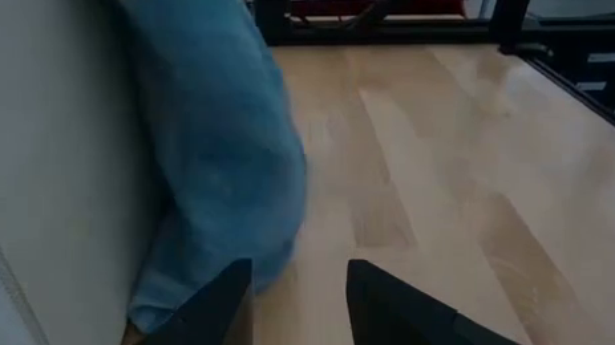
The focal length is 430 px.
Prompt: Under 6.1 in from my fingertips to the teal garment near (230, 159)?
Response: yes

